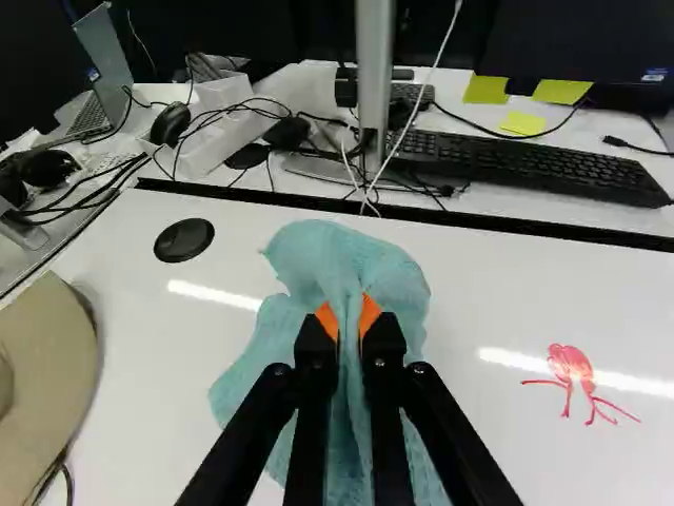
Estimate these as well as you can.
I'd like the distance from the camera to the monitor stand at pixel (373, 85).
Roughly 0.327 meters from the viewpoint.

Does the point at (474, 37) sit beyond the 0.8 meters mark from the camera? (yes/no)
no

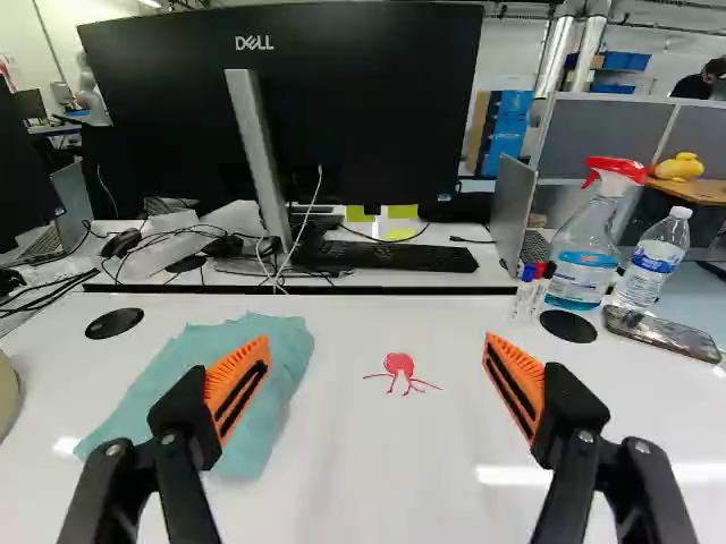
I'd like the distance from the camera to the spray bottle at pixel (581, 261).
Roughly 0.478 meters from the viewpoint.

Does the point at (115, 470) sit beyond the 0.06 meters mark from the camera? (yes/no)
yes

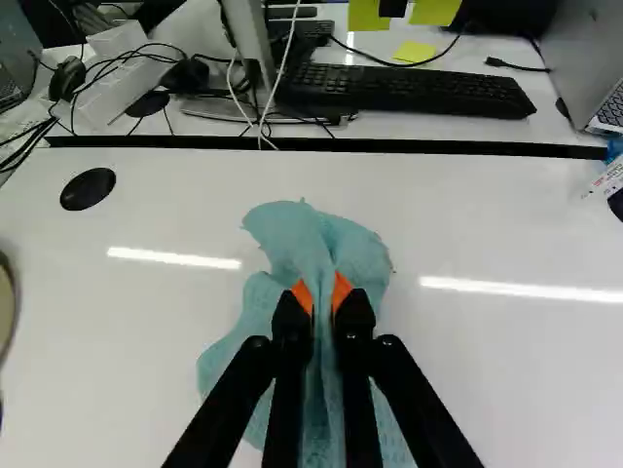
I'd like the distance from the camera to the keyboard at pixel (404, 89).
Roughly 0.398 meters from the viewpoint.

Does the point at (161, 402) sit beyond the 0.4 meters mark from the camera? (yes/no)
no

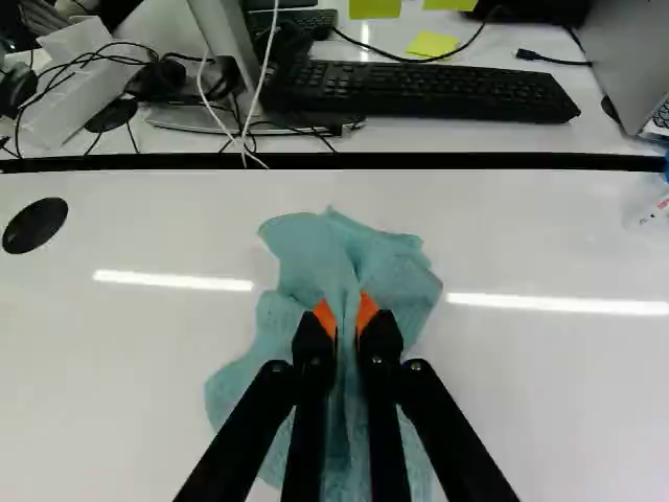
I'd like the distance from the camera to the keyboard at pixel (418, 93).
Roughly 0.344 meters from the viewpoint.

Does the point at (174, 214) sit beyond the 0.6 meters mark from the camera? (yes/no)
no

